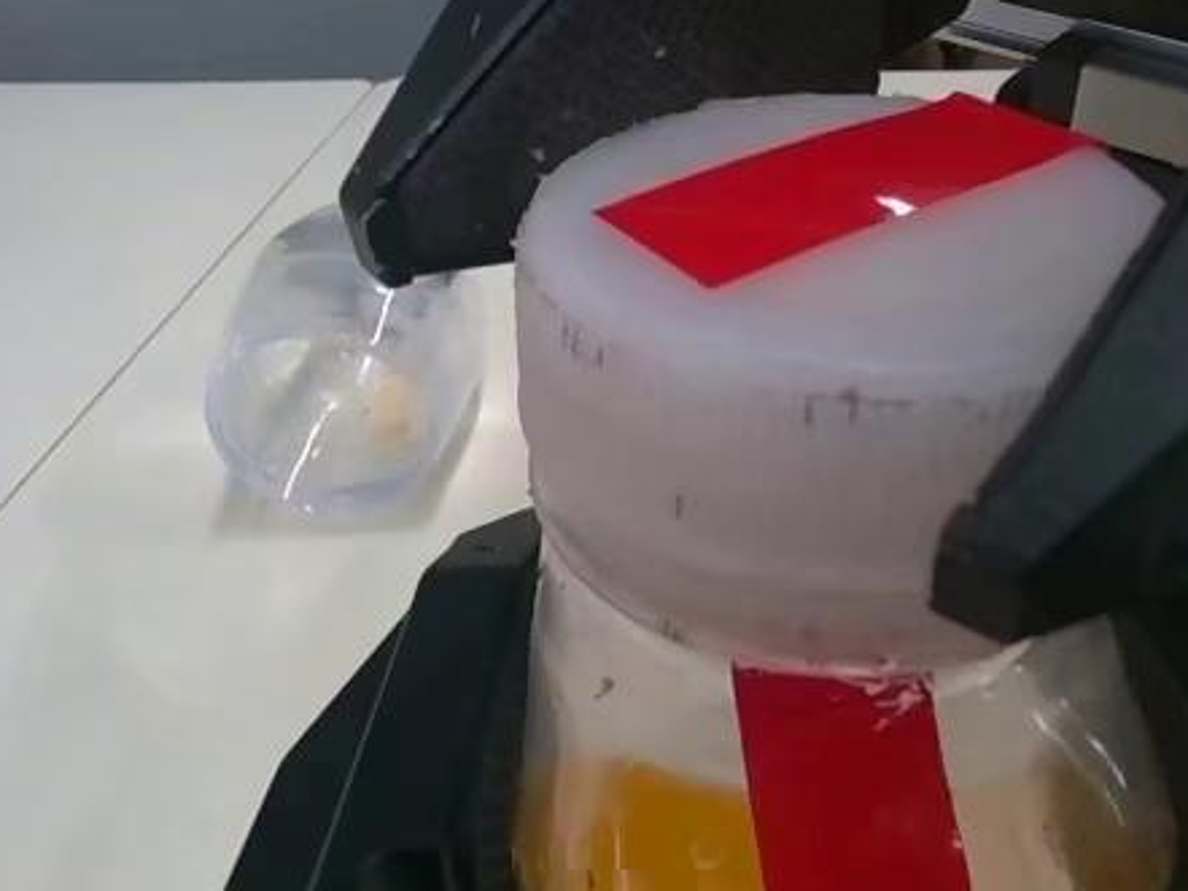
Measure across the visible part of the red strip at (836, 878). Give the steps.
Actual span: about 1.2 cm
Opposite edges: (763, 888), (966, 861)
Apparent span = sqrt((966 - 763)^2 + (888 - 861)^2) = 205 px
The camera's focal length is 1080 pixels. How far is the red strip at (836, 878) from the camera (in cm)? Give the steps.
Depth = focal length * actual span / apparent span = 1080 * 1.2 / 205 = 6.3 cm
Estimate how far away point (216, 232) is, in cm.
43.7
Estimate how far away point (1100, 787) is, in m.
0.064
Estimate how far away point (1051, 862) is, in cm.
6.3
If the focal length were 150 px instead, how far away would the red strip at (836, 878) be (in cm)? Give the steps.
Depth = focal length * actual span / apparent span = 150 * 1.2 / 205 = 0.9 cm
